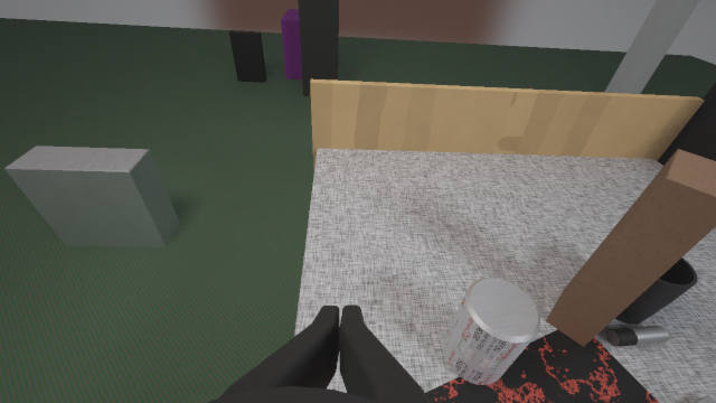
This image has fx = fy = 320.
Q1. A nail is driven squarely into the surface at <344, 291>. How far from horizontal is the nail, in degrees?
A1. 90°

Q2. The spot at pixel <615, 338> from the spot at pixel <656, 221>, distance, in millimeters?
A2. 199 millimeters

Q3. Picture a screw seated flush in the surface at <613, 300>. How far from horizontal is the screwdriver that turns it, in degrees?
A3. 0°

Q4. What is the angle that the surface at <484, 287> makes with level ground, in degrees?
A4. 1°

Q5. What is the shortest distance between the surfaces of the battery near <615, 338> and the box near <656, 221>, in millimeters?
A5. 14 millimeters

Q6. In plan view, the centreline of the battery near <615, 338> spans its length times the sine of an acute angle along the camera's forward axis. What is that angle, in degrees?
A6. 6°

